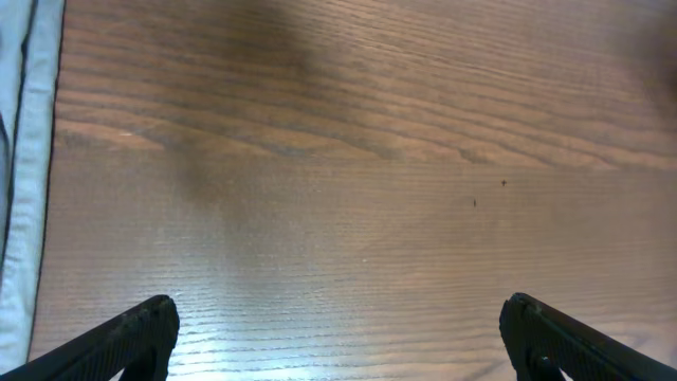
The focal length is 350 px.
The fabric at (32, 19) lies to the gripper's left.
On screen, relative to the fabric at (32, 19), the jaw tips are lower.
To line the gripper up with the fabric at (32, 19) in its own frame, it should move 19 centimetres to the left and 7 centimetres up.
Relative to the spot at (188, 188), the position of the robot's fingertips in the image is lower.
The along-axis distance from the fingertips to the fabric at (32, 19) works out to 16 centimetres.
